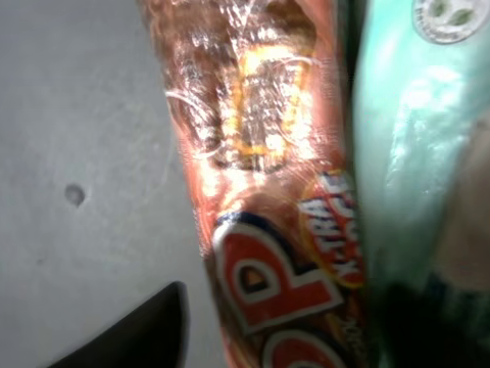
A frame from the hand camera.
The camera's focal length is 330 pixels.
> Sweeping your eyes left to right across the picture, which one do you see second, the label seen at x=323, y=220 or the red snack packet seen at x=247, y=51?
the label
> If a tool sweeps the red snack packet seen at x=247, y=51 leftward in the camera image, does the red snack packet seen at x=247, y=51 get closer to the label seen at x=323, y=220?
no
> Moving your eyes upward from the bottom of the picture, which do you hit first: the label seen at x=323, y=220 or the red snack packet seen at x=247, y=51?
the label
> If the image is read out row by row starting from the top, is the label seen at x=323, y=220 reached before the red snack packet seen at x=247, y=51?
no
